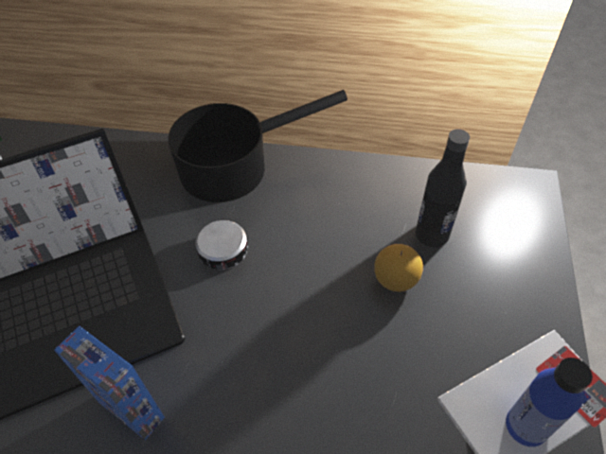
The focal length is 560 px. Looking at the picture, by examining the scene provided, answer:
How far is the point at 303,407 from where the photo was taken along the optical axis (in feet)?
2.61

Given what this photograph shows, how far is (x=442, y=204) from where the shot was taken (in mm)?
873

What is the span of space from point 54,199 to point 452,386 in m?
0.66

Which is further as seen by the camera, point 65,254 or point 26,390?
point 65,254

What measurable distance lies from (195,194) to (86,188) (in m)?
0.21

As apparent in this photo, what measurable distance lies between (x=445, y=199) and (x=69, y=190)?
0.58 meters

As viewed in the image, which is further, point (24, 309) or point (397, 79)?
point (397, 79)

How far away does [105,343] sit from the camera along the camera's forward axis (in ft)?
2.79

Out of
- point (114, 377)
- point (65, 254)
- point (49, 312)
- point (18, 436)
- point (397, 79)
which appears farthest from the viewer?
point (397, 79)

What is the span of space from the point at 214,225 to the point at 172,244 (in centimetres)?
8.5

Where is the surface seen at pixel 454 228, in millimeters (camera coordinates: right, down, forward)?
(268, 3, 986)

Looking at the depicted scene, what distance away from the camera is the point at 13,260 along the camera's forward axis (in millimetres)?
905

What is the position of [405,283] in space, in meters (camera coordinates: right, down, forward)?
(0.159, 0.087, 0.865)

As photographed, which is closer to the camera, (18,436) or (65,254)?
(18,436)

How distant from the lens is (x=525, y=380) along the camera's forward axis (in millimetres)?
663

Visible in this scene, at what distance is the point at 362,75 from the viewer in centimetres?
134.5

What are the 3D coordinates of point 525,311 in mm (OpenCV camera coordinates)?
(351, 134, 883)

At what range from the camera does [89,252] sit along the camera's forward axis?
0.95 m

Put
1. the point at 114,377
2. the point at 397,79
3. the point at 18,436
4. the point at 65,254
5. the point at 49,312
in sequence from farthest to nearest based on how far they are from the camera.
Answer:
the point at 397,79
the point at 65,254
the point at 49,312
the point at 18,436
the point at 114,377

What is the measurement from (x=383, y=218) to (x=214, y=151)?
36.4 cm

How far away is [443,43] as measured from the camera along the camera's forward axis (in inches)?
48.98

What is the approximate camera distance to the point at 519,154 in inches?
89.45

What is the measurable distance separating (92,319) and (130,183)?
0.30m
